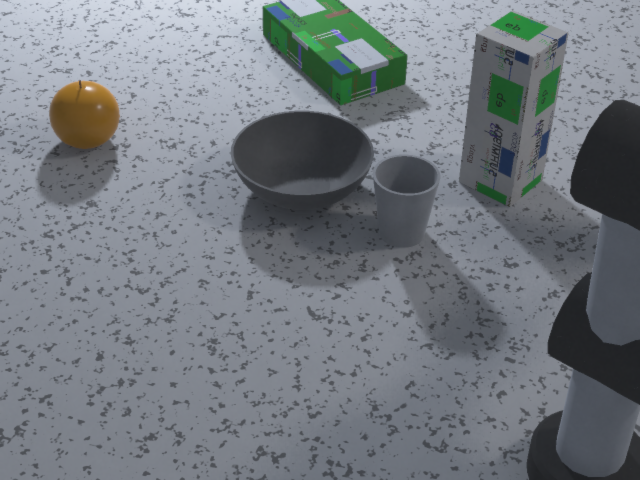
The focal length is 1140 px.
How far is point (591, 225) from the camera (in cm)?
127.7
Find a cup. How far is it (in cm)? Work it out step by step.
Location: (403, 209)
Edge pixels: (406, 155), (406, 247)
Apparent span = 247 - 155 = 92 px
Real span ≈ 10.0 cm
Depth = focal length × real span / apparent span = 1140 × 10.0 / 92 = 123.9 cm
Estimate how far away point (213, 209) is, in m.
1.29
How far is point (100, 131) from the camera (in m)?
1.34
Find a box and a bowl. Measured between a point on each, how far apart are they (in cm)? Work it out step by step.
Box: at (511, 106), depth ≈ 122.3 cm
Bowl: at (302, 158), depth ≈ 135.2 cm
Difference in the image plane ≈ 23.0 cm
Depth difference = 135.2 - 122.3 = 12.9 cm
Distance = √(difference in the image plane² + depth difference²) = √(23.0² + 12.9²) = 26.4 cm
